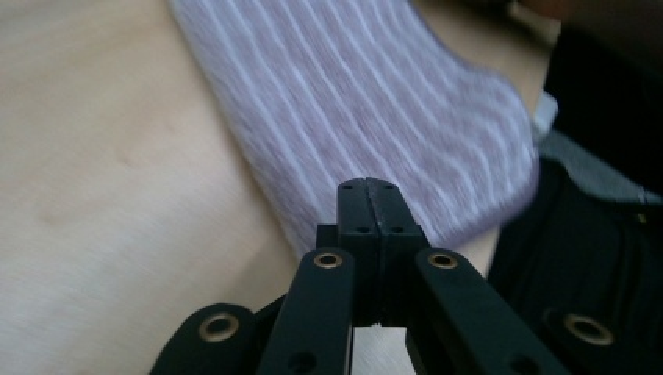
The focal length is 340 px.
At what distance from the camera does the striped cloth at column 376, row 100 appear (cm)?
~21.5 cm.
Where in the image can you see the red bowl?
Not visible.
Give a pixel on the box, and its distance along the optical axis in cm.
No box visible.
